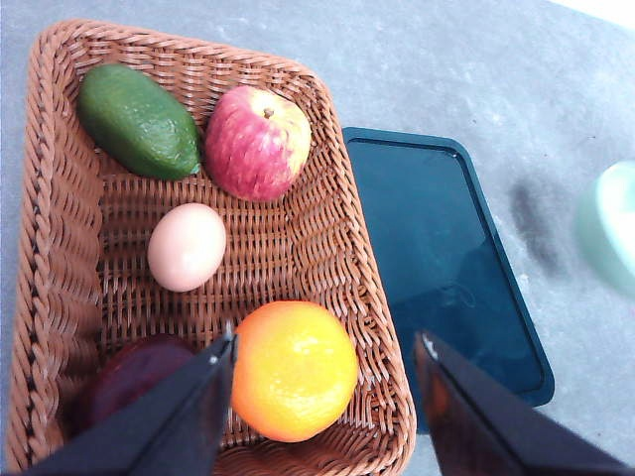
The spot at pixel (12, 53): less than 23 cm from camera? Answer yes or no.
No.
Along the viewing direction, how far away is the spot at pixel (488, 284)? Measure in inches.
~17 in.
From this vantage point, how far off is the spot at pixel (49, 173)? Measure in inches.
~9 in.
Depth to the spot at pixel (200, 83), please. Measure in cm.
~33 cm.
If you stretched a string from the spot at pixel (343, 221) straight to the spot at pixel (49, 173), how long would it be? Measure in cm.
~18 cm.
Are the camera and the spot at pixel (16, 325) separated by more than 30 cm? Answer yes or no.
No.
